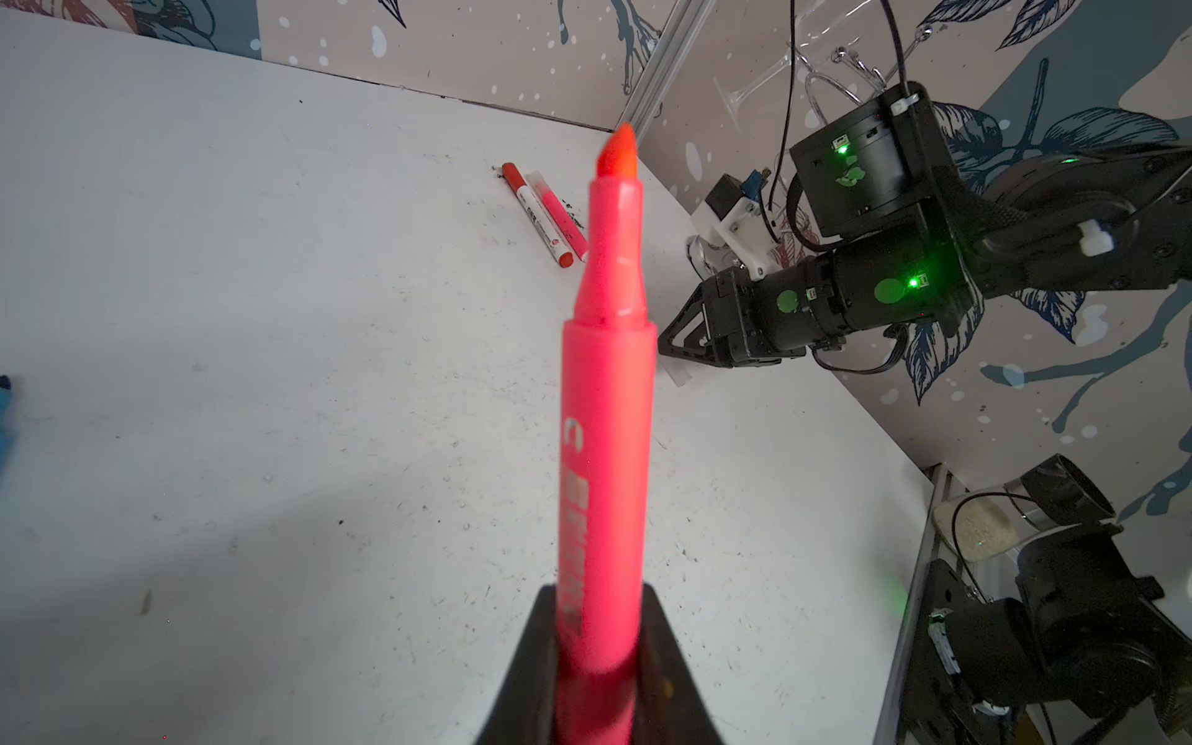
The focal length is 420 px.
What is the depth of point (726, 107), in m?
0.682
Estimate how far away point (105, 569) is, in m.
0.162
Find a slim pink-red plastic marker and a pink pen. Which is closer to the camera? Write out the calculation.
Slim pink-red plastic marker: pixel (610, 334), depth ~ 5.8 cm
Pink pen: pixel (560, 215), depth ~ 46.4 cm
Compare the depths: 5.8 < 46.4
Answer: slim pink-red plastic marker
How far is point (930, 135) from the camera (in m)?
0.228
